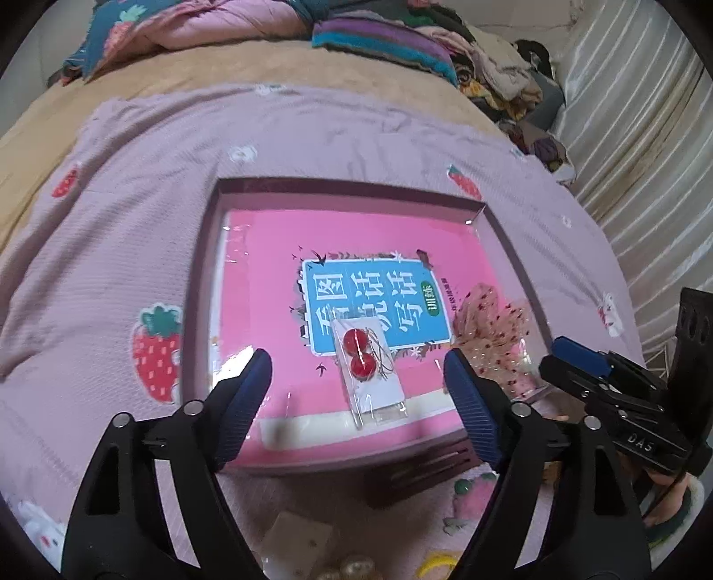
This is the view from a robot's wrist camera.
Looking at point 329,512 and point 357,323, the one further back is point 357,323.
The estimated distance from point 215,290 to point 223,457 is 16 cm.
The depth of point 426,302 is 24 cm.
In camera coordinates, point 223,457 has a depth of 6 cm.
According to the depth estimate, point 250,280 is 21 cm from the camera.
